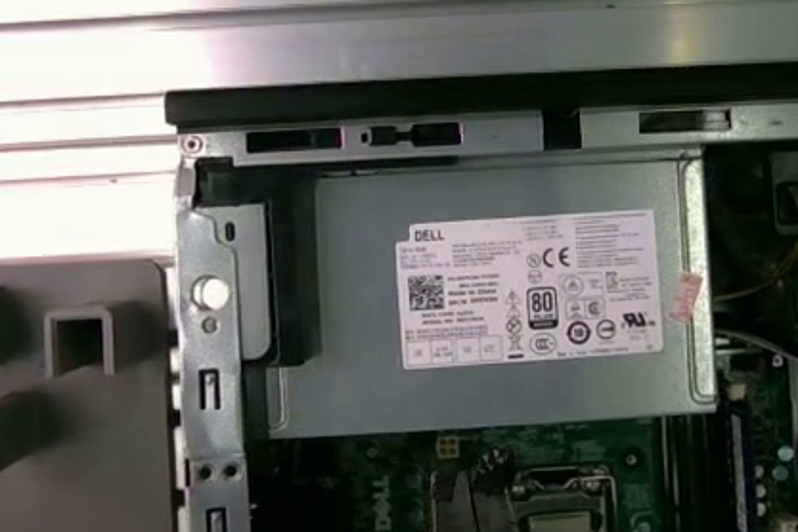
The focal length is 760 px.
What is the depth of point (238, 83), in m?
0.382
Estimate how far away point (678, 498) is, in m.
0.361
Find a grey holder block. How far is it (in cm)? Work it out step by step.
Location: (104, 337)
Opposite edges: (45, 341), (147, 338)
Span in the image = √((147 - 45)² + (341 - 338)²) = 102 px
Physical span ≈ 4.7 cm
Distance from the camera = focal length · physical span / span in the image = 760 · 4.7 / 102 = 35.0 cm
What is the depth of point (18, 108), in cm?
38.0
